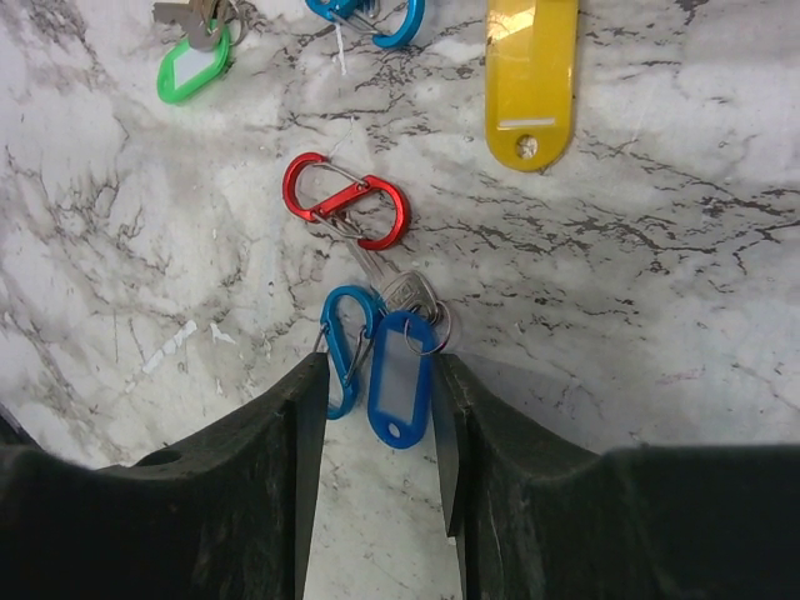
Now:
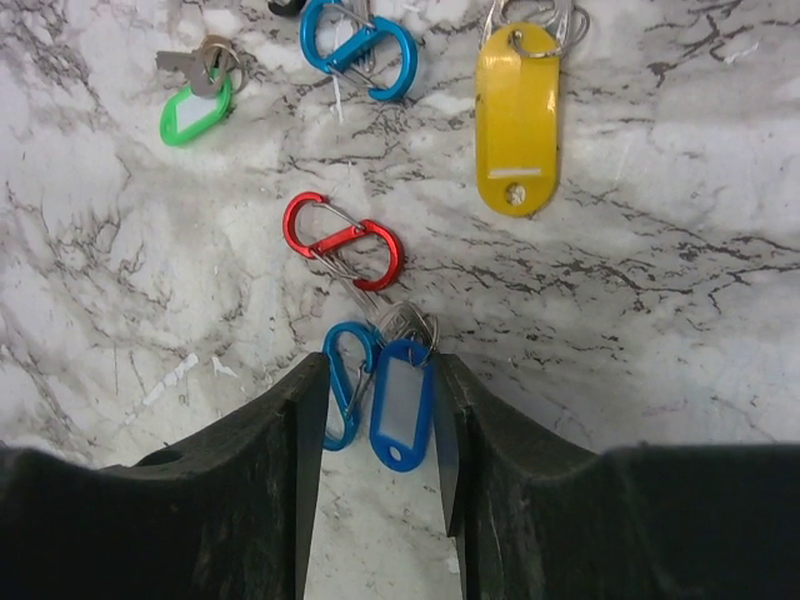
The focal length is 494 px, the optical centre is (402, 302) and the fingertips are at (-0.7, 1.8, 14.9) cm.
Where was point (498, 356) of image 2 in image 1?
[504, 321]
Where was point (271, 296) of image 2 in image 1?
[270, 260]
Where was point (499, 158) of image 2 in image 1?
[510, 107]
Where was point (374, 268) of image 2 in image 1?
[376, 228]
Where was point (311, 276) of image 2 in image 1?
[311, 239]
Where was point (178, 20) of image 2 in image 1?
out of view
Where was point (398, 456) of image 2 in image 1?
[397, 433]
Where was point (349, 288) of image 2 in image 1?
[351, 249]
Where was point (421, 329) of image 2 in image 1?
[427, 301]
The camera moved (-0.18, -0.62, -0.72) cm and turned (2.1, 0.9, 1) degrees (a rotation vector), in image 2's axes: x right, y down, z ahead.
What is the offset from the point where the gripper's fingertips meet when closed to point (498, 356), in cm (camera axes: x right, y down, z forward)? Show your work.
Match in image 1: (504, 321)
Lens distortion: small
Without the rotation = (504, 321) rotated by (-2.1, -0.9, -1) degrees = (497, 337)
Shift in y = 337 - 356 = -19 px
Pixels from centre = 337 - 302 = 35 px
Depth = (focal length · move down - pixels from centre · move ahead) / shift = (494 · (-0.62) - 35 · (-0.72)) / (-19) = (-306.28 - (-25.2)) / (-19) = -281.08 / (-19) = 14.8 cm
Right of the camera = (x - centre x) · depth / focal length = (498 - 402) · 14.8 / 494 = 2.9 cm
Down from the camera = (y - centre y) · depth / focal length = (356 - 302) · 14.8 / 494 = 1.6 cm
From the fingertips = (right, down, depth) - fingertips = (2.9, 1.6, 14.8) - (-0.7, 1.8, 14.9) = (3.6, -0.2, -0.1) cm
Is that point where the fingertips would close? maybe
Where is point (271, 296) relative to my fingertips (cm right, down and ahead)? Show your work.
Match in image 1: (270, 260)
Lens distortion: small
Without the rotation = (270, 260) rotated by (-2.1, -0.9, -1) degrees = (261, 280)
Shift in y = 280 - 296 = -16 px
Pixels from centre = 280 - 302 = -22 px
Depth = (focal length · move down - pixels from centre · move ahead) / shift = (494 · (-0.62) - (-22) · (-0.72)) / (-16) = (-306.28 - 15.84) / (-16) = -322.12 / (-16) = 20.1 cm
Right of the camera = (x - centre x) · depth / focal length = (271 - 402) · 20.1 / 494 = -5.3 cm
Down from the camera = (y - centre y) · depth / focal length = (296 - 302) · 20.1 / 494 = -0.2 cm
From the fingertips = (right, down, depth) - fingertips = (-5.3, -0.2, 20.1) - (-0.7, 1.8, 14.9) = (-4.6, -2.0, 5.2) cm
Is that point where the fingertips would close? no
